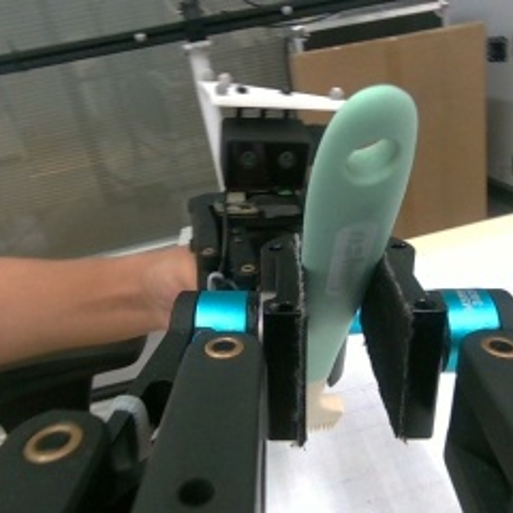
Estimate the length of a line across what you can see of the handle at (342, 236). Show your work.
Real size ≈ 1.7 cm
Edge pixels: (303, 227), (384, 247)
Size in the image = sqrt((384 - 303)^2 + (247 - 227)^2) = 83 px
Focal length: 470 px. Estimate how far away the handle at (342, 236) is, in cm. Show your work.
Depth = focal length * real size / size in the image = 470 * 1.7 / 83 = 9.6 cm
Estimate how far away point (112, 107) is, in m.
2.25
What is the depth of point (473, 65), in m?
1.85
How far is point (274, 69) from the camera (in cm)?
213.1
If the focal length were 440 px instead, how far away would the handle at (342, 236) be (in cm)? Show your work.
Depth = focal length * real size / size in the image = 440 * 1.7 / 83 = 9.0 cm
